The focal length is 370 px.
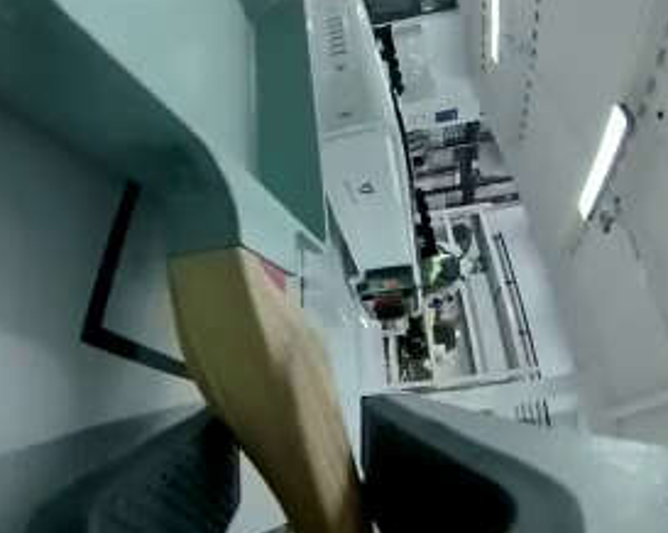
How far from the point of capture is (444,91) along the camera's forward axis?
14.356 ft

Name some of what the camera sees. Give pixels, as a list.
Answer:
- handle [280, 409]

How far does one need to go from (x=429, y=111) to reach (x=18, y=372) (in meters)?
4.97

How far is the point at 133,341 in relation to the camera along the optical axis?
4.22 inches

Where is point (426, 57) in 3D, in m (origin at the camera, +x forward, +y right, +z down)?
(4.392, 1.279, -2.744)

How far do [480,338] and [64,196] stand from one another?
13.860 ft

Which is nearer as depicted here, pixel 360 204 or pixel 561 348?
pixel 360 204

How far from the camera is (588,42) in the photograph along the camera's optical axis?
2.61m

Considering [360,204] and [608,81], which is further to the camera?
[608,81]

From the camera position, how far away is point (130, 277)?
109 mm

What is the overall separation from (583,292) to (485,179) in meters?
1.79

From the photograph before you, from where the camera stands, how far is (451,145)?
457.3 cm

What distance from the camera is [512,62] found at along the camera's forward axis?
3.96 meters

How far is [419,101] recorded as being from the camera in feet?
14.60

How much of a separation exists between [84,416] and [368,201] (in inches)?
10.12

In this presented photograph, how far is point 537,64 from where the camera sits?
3696 mm

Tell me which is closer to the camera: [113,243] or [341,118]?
[113,243]

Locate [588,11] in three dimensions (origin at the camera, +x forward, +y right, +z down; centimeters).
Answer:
(242.2, 224.9, -211.8)
